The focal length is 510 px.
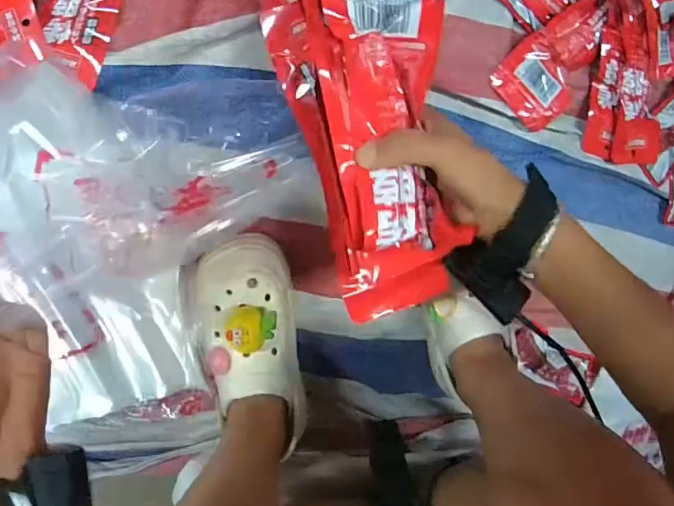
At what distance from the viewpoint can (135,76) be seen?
0.42m

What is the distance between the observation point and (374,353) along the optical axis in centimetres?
58.6

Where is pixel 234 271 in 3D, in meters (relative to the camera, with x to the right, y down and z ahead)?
(-0.092, 0.016, 0.447)

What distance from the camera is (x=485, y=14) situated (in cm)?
43.1

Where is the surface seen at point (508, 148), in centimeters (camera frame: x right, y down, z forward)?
(17.9, -10.5, 49.2)

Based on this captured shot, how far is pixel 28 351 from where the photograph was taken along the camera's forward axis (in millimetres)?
291

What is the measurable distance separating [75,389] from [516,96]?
57.8cm

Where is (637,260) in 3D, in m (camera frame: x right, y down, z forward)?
(0.405, 0.005, 0.587)

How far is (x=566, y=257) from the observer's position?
0.989 feet

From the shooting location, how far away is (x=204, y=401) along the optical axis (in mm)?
534

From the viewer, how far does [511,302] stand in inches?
14.11

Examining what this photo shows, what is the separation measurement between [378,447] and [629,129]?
422 mm

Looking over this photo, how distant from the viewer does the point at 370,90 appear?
30.4 centimetres

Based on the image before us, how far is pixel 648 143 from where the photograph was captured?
497 millimetres

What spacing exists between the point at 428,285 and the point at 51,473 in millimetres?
286
